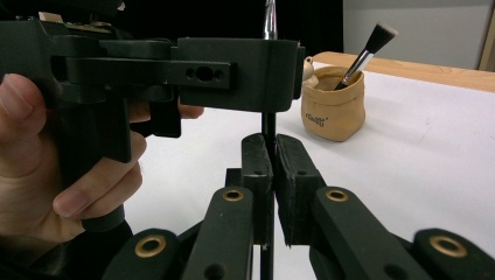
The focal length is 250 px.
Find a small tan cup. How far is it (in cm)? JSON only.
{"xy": [332, 107], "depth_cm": 30.6}
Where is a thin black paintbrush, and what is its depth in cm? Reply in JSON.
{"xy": [384, 33], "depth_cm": 27.3}
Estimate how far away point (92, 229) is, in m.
0.162
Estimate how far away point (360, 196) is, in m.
0.259
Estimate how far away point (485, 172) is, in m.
0.243
